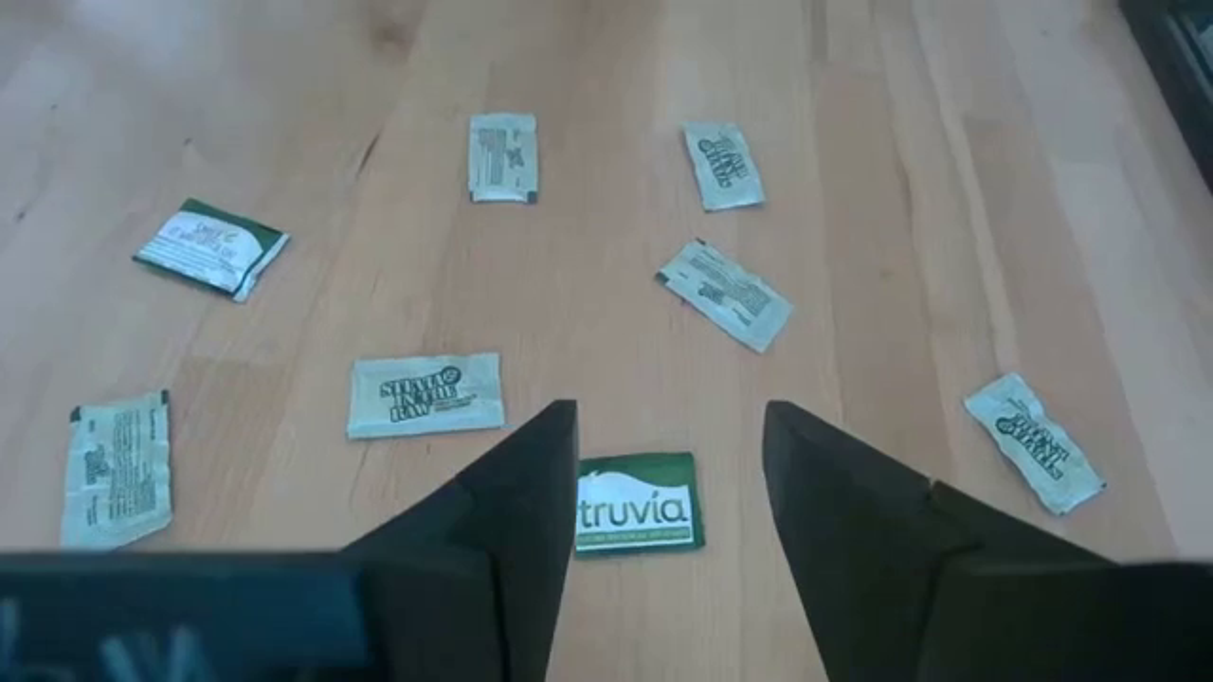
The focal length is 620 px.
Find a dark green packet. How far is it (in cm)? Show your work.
Pixel: (637, 502)
Edges: (634, 455), (640, 552)
Size in pixels = √((640 − 634)² + (552 − 455)²) = 97 px
Actual size ≈ 3.8 cm
Depth = focal length × actual size / size in pixels = 620 × 3.8 / 97 = 24.3 cm
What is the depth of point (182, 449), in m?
0.24
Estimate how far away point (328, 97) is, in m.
0.33
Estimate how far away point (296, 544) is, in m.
0.23
